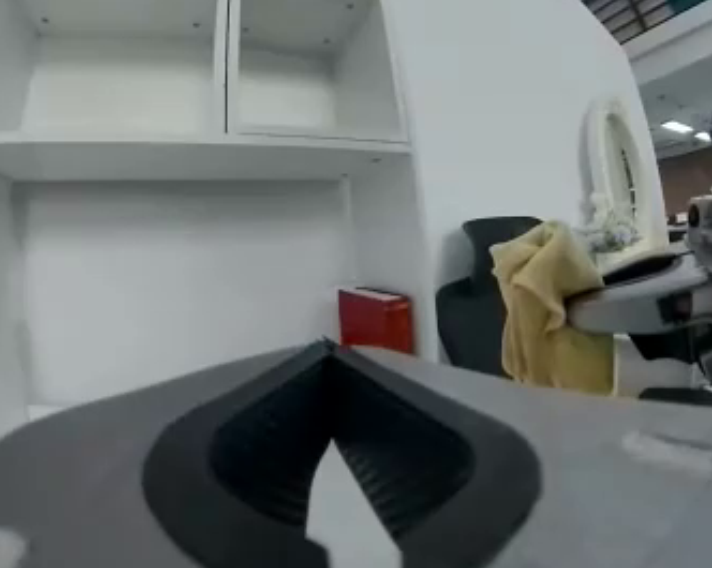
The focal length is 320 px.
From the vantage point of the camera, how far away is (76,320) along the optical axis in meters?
0.501

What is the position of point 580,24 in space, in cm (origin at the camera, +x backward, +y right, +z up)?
(-112.1, 120.1, 120.3)

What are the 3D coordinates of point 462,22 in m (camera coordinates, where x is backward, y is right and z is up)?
(-0.774, 0.363, 0.791)

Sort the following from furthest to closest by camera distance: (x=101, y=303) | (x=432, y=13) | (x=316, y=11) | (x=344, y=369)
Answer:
(x=432, y=13) → (x=101, y=303) → (x=316, y=11) → (x=344, y=369)

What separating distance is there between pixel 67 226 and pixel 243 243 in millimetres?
348

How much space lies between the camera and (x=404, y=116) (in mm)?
469

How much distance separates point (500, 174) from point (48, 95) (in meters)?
1.126

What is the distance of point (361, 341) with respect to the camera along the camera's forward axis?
602 millimetres

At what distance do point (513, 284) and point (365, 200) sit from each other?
1.493 feet

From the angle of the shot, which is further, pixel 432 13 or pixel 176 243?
pixel 432 13

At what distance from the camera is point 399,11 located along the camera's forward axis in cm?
67.5

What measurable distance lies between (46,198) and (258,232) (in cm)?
43.1

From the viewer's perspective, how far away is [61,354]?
0.495 meters

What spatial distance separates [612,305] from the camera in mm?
201

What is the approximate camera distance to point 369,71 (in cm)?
50.9

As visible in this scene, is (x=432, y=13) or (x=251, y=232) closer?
(x=251, y=232)

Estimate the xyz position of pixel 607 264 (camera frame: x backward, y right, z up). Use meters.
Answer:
(-0.906, 0.786, 0.014)

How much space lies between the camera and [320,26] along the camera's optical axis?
517 mm

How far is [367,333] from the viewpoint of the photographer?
1.903ft

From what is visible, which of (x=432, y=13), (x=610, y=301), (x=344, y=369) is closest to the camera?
(x=344, y=369)

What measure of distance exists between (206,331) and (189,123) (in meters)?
0.415

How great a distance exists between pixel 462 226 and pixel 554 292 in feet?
1.853

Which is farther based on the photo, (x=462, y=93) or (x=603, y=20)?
(x=603, y=20)
